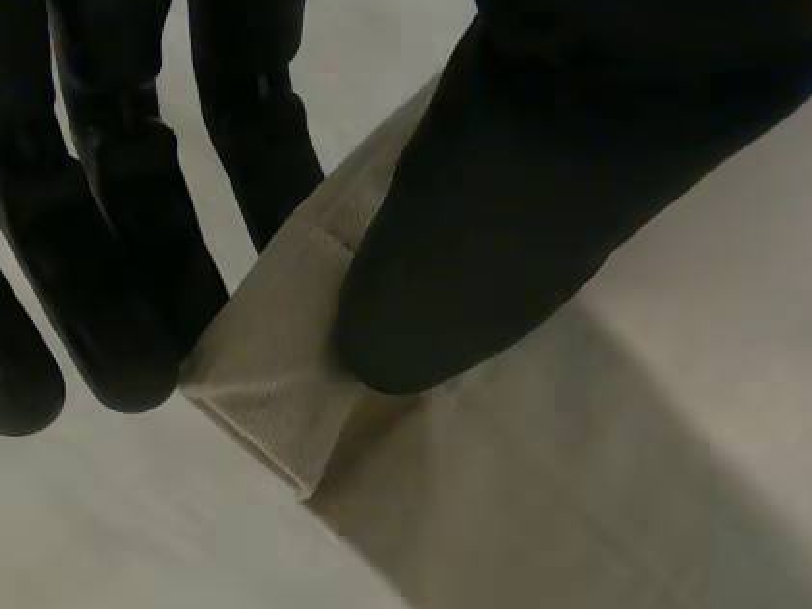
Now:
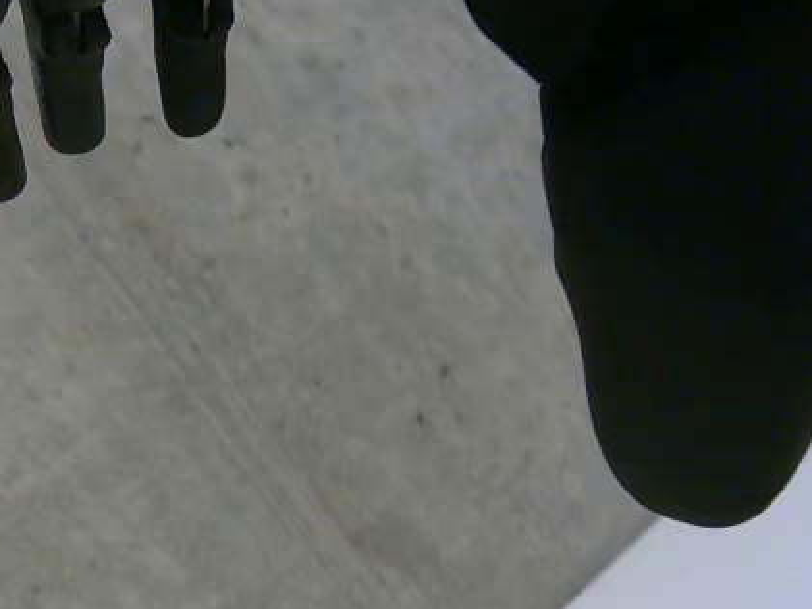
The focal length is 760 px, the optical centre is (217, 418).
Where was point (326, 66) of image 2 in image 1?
[367, 2]
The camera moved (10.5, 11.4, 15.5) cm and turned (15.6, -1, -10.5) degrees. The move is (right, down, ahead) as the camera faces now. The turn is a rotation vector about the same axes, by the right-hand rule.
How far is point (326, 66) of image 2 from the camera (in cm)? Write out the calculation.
In image 1: (367, 2)
Lens distortion: small
With the camera's turn undone = (367, 2) rotated by (-15.6, 1, 10.5) degrees = (415, 270)
Parallax in y = 270 - 66 = 204 px
Pixels from centre = 270 - 418 = -148 px
Depth = (focal length × move down - pixels from centre × move ahead) / parallax = (760 × 11.4 - (-148) × 15.5) / 204 = (8664 - (-2294)) / 204 = 10958 / 204 = 53.7 cm
